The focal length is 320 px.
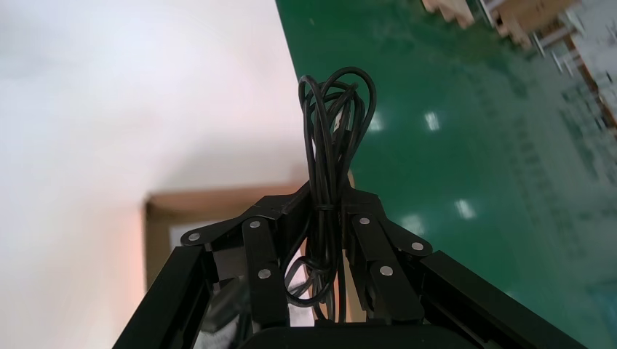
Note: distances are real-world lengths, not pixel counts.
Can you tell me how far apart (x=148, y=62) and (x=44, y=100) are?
0.107 metres

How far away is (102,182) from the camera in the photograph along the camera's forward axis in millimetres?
287

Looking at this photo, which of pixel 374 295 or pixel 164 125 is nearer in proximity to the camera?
pixel 374 295

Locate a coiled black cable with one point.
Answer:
[335,123]

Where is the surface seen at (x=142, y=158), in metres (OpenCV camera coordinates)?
(-0.166, -0.019, 0.314)

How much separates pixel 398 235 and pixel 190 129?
30.4 cm

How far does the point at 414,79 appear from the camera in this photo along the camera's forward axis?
77.55 inches

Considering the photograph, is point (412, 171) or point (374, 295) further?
point (412, 171)

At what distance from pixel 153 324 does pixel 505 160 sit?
244.7 cm

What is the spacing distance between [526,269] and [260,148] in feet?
6.362

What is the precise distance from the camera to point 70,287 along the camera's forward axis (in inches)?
9.93

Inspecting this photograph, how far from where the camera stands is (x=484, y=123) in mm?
2164

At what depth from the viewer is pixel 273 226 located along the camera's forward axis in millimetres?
115

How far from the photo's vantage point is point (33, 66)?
0.279 m

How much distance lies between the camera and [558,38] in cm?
290.2

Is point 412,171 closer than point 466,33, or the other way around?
point 412,171

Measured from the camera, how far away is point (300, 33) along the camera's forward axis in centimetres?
153.3

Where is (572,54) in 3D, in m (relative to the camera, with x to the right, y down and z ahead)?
(2.390, -1.134, 2.871)
